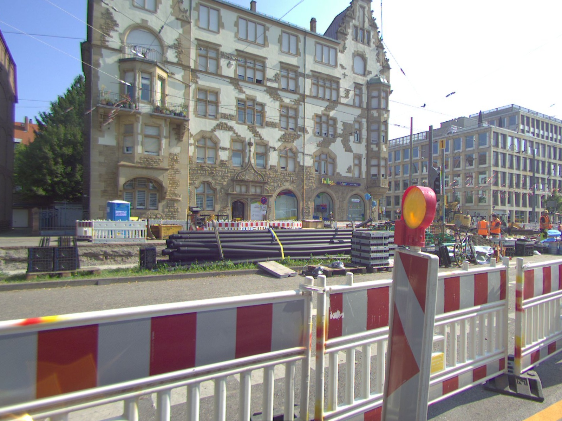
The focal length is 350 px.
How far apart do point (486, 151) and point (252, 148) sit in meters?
57.5

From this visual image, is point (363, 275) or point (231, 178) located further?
point (231, 178)

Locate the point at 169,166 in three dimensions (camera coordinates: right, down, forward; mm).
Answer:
(-8482, -3223, 26579)

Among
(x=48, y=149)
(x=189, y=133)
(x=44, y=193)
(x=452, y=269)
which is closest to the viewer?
(x=452, y=269)

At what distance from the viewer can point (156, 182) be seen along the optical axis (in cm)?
2621

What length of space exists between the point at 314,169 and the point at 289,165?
266 cm

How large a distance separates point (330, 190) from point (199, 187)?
517 inches

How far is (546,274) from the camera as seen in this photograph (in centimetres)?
385

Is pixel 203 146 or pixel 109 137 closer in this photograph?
pixel 109 137

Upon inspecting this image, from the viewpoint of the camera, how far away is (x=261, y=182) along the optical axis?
1214 inches

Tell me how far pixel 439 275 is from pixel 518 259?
4972mm

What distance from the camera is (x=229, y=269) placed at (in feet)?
25.5

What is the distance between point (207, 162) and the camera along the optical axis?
28.4m

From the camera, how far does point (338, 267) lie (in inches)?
330

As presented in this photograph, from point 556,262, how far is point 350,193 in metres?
33.2

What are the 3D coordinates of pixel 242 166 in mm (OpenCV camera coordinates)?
(-3284, -3619, 29869)

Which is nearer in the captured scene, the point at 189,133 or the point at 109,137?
the point at 109,137

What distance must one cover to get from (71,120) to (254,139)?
32496 millimetres

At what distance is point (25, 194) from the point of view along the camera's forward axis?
136 ft

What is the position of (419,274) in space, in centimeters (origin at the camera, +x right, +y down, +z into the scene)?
(314, 141, 779)

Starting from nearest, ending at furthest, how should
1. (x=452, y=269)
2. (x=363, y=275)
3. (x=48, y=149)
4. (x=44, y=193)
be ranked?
(x=363, y=275), (x=452, y=269), (x=48, y=149), (x=44, y=193)

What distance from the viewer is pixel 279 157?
3200cm

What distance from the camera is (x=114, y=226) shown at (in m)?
15.1
